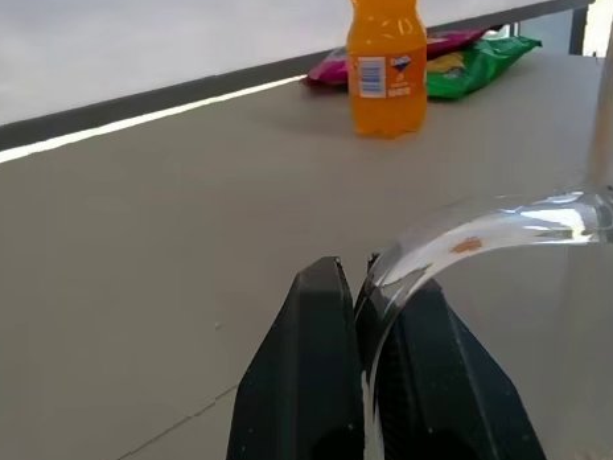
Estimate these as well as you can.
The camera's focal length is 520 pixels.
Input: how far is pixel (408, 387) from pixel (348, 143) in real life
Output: Best guess: 38.0 cm.
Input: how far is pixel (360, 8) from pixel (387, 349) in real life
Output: Best guess: 37.8 cm.
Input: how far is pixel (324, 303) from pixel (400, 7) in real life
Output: Best guess: 37.4 cm.
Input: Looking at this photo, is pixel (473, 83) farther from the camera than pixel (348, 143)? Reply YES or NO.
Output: YES
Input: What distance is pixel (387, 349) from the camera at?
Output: 7.3 cm.
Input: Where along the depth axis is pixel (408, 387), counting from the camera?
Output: Roughly 6.4 cm.
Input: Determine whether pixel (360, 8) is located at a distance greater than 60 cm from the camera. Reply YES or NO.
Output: NO
